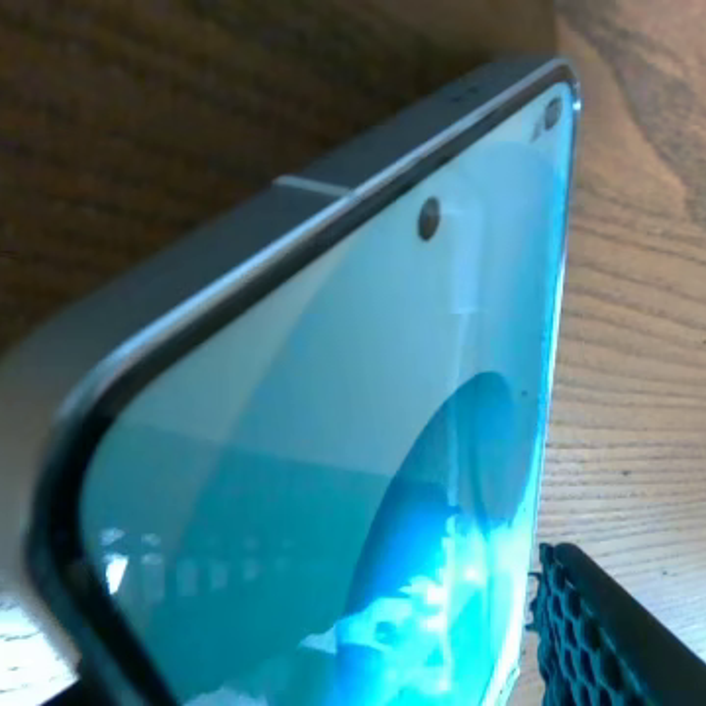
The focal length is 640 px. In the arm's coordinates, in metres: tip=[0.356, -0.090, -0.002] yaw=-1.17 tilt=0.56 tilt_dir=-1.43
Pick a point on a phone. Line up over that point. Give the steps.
Phone: at (250, 448)
Where the gripper would land: (358, 527)
Error right in the picture ≈ -0.020 m
Error up in the picture ≈ 0.040 m
Picture right, in the arm's axes = (cos(yaw), sin(yaw)) = (cos(-1.17), sin(-1.17)) = (0.390, -0.921)
Picture up, in the arm's axes = (-sin(yaw), cos(yaw)) = (0.921, 0.390)
Move = error right × picture right + error up × picture up = -0.020 × (0.390, -0.921) + 0.040 × (0.921, 0.390) = (0.029, 0.034) m
Goal = tip + move = (0.356, -0.090) + (0.029, 0.034) = (0.385, -0.056) m
Length of the move = √(0.029² + 0.034²) = 0.045 m
Lined up before moving (within 0.02 m)? 0.045 ≥ 0.02, so no
